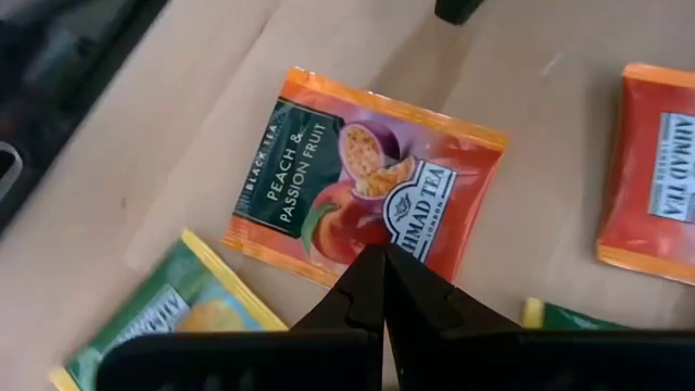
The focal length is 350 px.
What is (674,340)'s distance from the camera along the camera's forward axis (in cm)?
3.5

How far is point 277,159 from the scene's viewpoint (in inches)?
4.49

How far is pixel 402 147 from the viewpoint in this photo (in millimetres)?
111

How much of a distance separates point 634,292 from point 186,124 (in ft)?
0.488

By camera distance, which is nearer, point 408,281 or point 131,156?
point 408,281

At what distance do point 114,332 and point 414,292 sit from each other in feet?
0.306

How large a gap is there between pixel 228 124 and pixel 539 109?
103 mm

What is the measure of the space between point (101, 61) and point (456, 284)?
0.500ft

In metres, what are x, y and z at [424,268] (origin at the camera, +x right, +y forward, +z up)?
(0.017, 0.085, -0.018)

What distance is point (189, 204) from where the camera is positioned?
0.376ft

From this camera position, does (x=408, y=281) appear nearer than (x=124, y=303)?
Yes

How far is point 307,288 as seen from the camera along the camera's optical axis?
0.336 ft

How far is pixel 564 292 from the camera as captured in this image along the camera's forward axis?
0.098 m

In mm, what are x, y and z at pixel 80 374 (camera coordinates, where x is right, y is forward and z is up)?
(-81, 103, -53)

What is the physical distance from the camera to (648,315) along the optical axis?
0.308 feet

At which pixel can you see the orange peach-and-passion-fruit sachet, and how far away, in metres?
[364,178], 0.110 metres

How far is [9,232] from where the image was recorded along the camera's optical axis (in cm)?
11.9

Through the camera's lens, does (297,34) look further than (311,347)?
Yes
